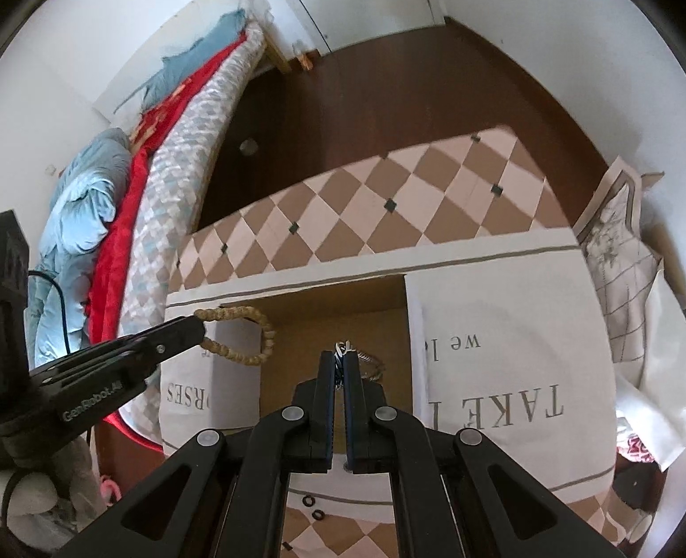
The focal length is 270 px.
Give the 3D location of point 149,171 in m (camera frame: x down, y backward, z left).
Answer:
(-0.305, -0.574, 0.533)

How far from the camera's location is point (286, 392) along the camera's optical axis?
0.259 m

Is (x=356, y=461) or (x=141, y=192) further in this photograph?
(x=141, y=192)

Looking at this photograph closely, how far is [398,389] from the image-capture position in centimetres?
22.3

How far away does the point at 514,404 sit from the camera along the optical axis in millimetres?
180

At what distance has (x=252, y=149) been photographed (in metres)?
1.240

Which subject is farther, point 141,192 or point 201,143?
point 201,143

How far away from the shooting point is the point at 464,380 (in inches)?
8.09

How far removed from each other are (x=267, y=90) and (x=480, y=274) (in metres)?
1.970

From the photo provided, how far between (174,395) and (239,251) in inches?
9.32

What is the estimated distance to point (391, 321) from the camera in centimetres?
24.7

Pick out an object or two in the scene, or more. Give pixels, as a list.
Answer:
- silver twisted chain bracelet [369,365]

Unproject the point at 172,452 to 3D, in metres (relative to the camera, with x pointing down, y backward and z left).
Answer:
(0.258, -0.289, 0.256)

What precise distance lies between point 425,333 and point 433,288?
43mm

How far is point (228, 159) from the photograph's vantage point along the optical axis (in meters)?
1.324

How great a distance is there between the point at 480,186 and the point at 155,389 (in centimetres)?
59.4

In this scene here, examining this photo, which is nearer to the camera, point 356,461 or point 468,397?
point 356,461

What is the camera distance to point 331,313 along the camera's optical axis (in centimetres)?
25.9
